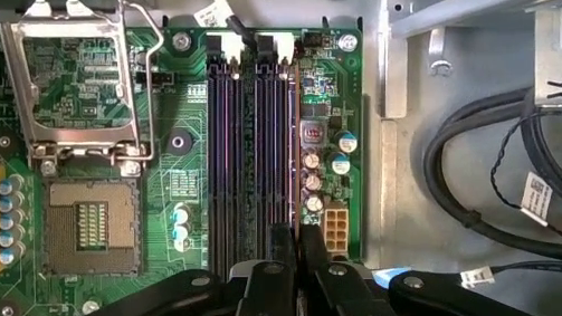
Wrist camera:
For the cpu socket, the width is 4.1 cm.
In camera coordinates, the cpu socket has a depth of 19.0 cm.
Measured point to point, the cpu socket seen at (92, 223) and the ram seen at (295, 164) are 9.2 cm apart.
